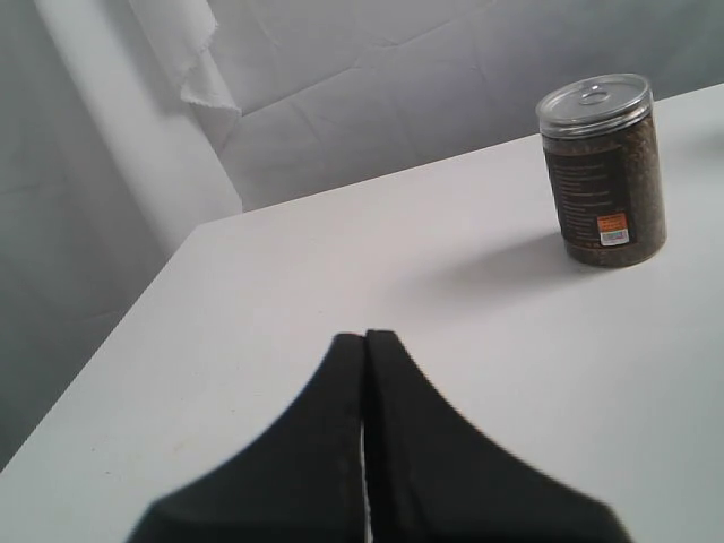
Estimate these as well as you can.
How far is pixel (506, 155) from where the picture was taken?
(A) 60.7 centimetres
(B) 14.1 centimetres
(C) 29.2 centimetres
(A)
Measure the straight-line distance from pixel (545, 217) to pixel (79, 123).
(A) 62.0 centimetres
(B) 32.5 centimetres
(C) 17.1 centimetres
(A)
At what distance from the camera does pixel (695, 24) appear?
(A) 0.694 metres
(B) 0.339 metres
(A)
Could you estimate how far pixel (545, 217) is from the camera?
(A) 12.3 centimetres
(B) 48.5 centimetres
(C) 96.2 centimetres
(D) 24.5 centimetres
(B)
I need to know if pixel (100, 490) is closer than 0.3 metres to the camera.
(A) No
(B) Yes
(A)
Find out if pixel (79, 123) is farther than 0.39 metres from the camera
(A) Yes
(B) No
(A)
